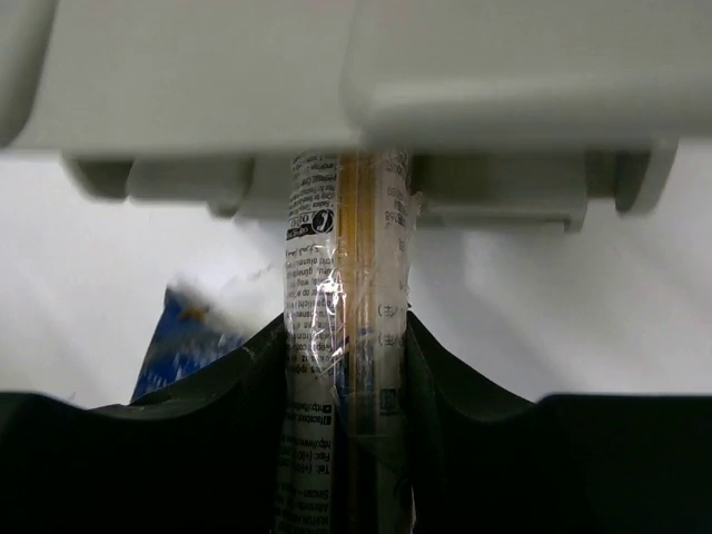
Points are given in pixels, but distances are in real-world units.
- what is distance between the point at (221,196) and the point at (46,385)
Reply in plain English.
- About 31.5 centimetres, straight-line.
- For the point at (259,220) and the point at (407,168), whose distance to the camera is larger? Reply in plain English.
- Probably the point at (259,220).
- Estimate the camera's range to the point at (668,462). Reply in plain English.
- Roughly 3.1 centimetres from the viewpoint.
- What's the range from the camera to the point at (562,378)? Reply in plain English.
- The camera is 27.3 centimetres from the point at (562,378).
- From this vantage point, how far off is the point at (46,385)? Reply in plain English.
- Looks like 38.1 centimetres.
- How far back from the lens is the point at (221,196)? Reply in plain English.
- Its depth is about 19.9 centimetres.
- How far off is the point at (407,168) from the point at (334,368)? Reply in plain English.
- I'd say 6.4 centimetres.
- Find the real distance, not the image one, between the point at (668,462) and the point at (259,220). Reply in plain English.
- Roughly 31.8 centimetres.
